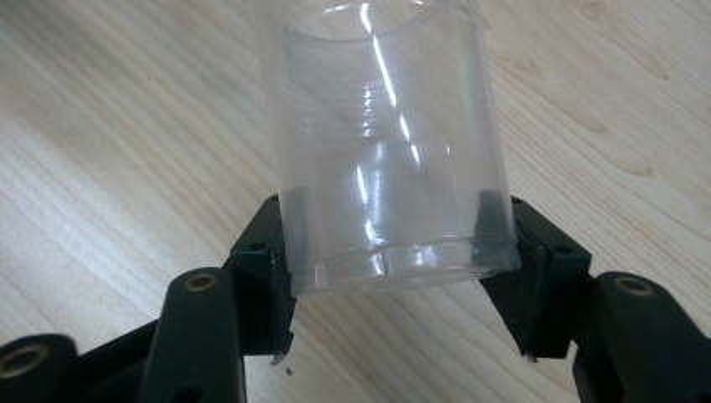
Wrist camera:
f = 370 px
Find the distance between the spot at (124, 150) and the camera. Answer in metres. It's about 0.149m away.
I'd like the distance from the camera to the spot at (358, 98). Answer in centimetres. Somewhere near 7.1cm.
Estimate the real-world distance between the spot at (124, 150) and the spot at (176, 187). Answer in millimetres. Approximately 26mm.
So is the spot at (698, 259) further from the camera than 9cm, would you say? Yes
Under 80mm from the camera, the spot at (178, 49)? No
